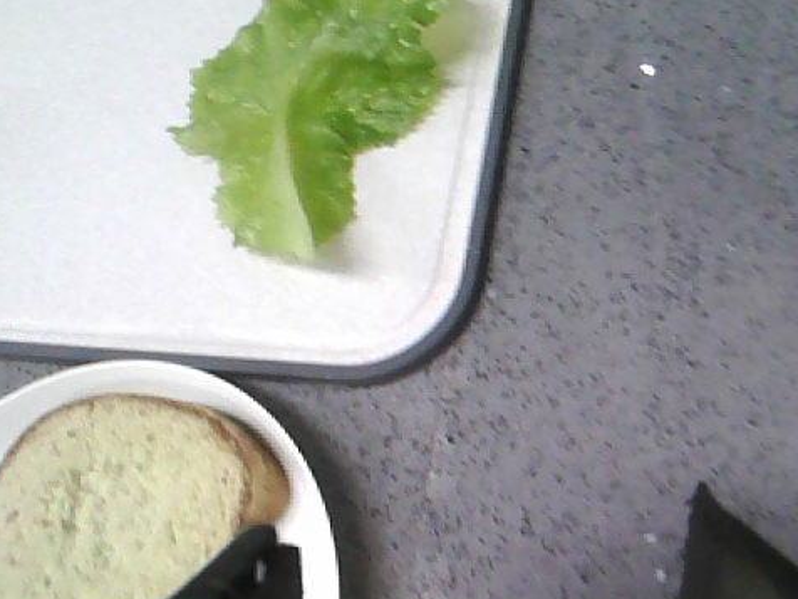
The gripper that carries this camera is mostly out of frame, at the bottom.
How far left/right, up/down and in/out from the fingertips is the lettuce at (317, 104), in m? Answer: Left 0.066 m, up 0.047 m, forward 0.247 m.
